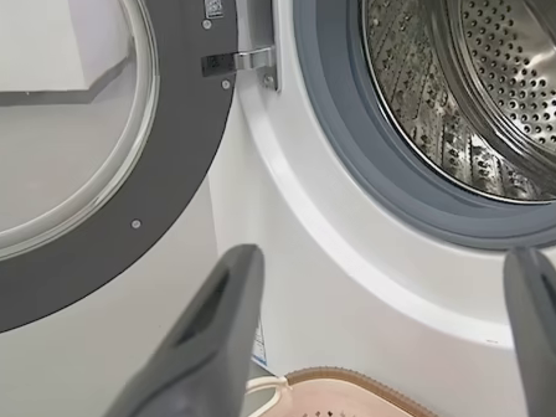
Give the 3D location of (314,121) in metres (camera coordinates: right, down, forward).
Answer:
(0.034, -0.085, 0.591)

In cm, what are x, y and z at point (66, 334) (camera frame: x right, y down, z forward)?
(-31.5, 18.9, 95.2)

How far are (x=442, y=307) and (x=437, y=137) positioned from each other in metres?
0.325

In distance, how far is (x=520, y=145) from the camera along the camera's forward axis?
826 mm

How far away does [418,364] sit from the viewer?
572mm

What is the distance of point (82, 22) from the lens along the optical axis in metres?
0.490

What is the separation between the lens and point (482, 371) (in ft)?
1.684

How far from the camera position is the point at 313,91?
0.576 meters

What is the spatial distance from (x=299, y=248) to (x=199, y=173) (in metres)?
0.132

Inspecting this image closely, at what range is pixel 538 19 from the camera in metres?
0.753

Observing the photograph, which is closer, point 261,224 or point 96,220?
point 96,220

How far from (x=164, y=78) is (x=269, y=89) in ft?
0.381

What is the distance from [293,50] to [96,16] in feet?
0.580

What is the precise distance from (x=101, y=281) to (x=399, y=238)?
11.02 inches

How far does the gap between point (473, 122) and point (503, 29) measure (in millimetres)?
135

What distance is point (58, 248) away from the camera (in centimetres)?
55.7

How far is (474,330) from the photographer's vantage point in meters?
0.515

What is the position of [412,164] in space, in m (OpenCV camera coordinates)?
(0.132, -0.044, 0.598)

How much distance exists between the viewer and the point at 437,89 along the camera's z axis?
0.836m
